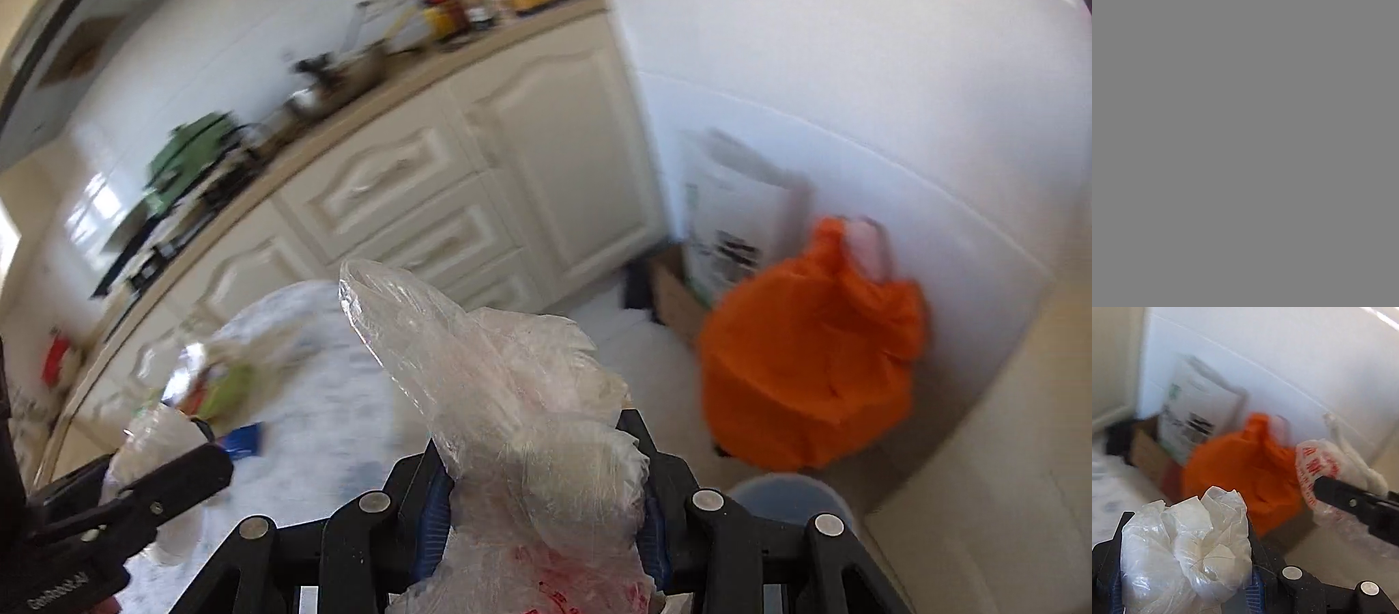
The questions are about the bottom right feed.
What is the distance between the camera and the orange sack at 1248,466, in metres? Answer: The depth is 0.739 metres.
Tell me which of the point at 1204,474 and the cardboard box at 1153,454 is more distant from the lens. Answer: The cardboard box at 1153,454 is the farther one.
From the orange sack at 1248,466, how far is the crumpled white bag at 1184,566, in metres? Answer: Around 0.662 metres, point to point.
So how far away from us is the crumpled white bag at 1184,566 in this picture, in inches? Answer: Maybe 3.1 inches.
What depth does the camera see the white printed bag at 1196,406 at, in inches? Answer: The white printed bag at 1196,406 sits about 30.0 inches away.
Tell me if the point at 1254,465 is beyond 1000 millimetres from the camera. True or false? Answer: false
